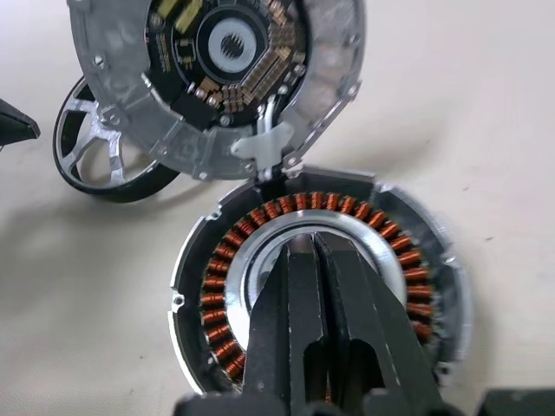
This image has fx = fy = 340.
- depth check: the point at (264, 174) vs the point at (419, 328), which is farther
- the point at (264, 174)
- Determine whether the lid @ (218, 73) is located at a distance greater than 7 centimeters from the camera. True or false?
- true
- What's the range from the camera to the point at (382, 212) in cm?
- roughly 12.9 centimeters
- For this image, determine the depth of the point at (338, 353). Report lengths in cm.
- roughly 6.4 centimeters
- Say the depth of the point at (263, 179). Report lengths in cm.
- roughly 13.4 centimeters
